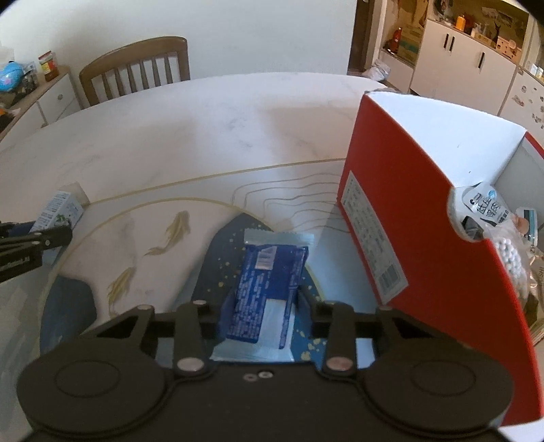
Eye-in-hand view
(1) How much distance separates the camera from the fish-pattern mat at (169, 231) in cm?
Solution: 20.5 cm
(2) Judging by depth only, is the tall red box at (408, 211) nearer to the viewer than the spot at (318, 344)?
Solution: Yes
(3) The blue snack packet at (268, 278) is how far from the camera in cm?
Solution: 13.6 cm
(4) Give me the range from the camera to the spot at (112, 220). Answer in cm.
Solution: 21.2 cm
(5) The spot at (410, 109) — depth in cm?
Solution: 15.0 cm
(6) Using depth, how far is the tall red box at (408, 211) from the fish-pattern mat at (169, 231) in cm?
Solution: 18.1 cm
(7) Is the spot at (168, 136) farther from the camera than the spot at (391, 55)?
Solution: No
